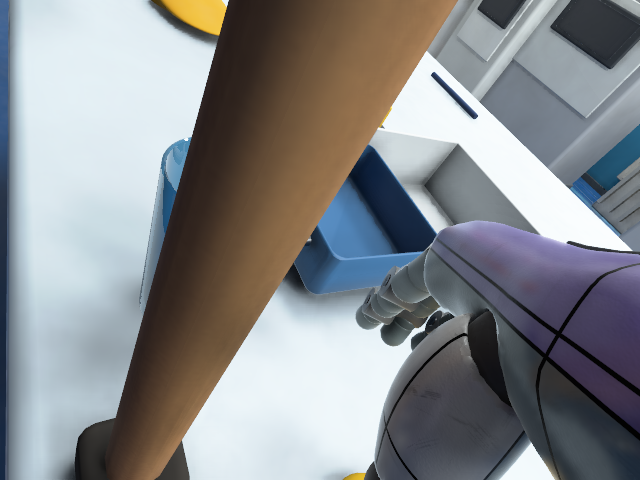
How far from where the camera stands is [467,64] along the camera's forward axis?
3.452 meters

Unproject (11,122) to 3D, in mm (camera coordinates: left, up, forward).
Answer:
(258, 98, 331)

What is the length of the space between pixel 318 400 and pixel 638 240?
3.227 meters

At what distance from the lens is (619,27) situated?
2.643 meters

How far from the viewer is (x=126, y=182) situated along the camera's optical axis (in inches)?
13.14

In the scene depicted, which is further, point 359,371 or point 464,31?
point 464,31

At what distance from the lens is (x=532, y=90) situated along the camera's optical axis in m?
3.159

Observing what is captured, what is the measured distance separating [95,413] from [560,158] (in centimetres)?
349.7

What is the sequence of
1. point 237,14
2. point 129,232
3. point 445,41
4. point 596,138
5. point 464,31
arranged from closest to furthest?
1. point 237,14
2. point 129,232
3. point 596,138
4. point 464,31
5. point 445,41

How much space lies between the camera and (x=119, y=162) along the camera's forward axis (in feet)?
1.133

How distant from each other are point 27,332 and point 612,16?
360.7 centimetres

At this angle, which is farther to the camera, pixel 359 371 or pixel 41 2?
pixel 41 2

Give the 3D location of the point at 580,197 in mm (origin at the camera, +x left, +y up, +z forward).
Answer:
(-2352, 384, 3572)

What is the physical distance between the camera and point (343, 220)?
0.407 metres

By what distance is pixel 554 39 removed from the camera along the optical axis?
2.999m

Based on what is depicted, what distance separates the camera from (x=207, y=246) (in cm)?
6.7

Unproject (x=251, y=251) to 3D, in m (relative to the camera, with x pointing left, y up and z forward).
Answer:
(0.011, -0.002, 0.066)

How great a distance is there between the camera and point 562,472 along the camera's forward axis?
0.202ft

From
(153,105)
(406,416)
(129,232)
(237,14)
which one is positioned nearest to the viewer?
(237,14)

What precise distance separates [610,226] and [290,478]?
13.253ft

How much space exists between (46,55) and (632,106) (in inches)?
140.68

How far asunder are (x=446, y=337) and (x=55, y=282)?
0.257m

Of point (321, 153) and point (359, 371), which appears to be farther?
point (359, 371)
